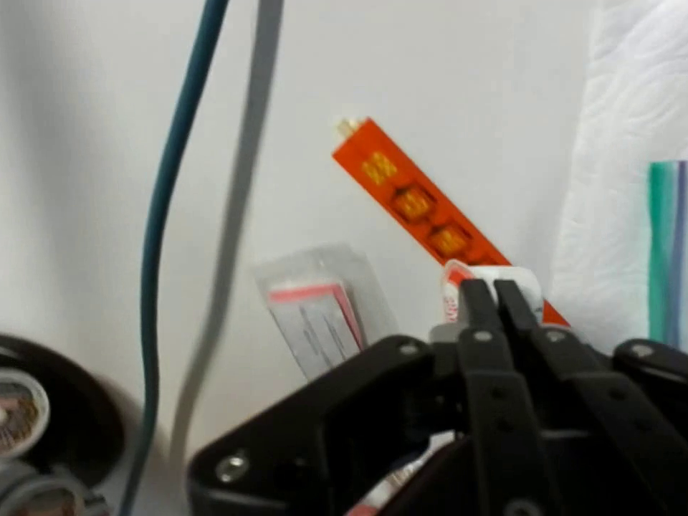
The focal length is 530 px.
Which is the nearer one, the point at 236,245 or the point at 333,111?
the point at 333,111

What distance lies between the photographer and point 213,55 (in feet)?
0.815

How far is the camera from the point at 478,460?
0.255ft

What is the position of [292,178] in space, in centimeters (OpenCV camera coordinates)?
(-2.6, -4.0, 27.0)

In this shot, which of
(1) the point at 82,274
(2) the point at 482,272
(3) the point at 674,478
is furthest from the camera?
(1) the point at 82,274

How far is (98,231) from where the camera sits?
30.9cm

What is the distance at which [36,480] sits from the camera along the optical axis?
0.313 m

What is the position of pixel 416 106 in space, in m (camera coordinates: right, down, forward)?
(0.034, -0.070, 0.240)

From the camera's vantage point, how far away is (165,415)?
1.229 feet

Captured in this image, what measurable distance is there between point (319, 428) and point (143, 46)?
0.729 ft

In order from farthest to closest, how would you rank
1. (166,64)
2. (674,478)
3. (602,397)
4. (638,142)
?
1. (166,64)
2. (638,142)
3. (602,397)
4. (674,478)

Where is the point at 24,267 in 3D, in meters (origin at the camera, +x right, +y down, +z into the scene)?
(-0.189, 0.006, 0.333)

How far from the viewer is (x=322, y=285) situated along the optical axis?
11.65 inches

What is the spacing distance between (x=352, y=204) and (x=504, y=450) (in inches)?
7.86

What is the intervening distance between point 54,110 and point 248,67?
0.106m

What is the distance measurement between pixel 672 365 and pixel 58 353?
362mm

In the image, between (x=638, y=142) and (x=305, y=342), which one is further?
(x=305, y=342)

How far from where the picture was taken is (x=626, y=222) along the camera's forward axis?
24.4 centimetres

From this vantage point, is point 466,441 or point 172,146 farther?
point 172,146

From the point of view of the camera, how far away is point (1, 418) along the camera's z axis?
318 millimetres

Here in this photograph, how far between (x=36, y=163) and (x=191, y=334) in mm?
125

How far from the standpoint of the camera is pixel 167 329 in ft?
1.098

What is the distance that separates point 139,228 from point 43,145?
6.2 cm
